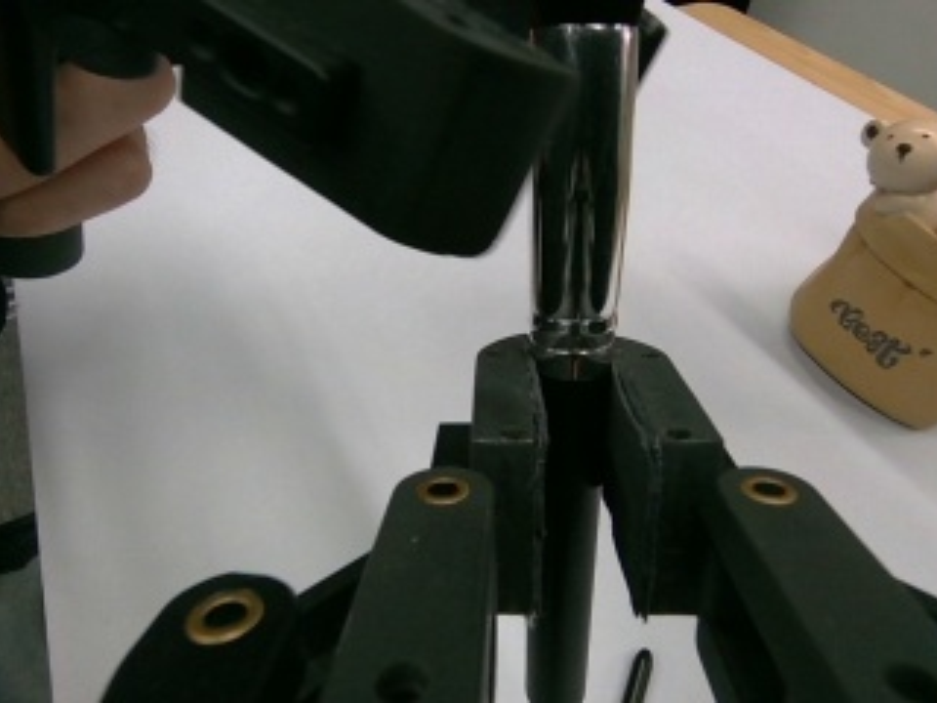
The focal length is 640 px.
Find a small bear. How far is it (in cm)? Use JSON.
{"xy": [915, 156], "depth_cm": 20.4}
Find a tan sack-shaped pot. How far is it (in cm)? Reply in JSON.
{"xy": [932, 306], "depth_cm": 21.5}
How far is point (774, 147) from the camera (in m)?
0.392
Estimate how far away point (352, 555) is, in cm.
20.4
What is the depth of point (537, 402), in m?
0.086
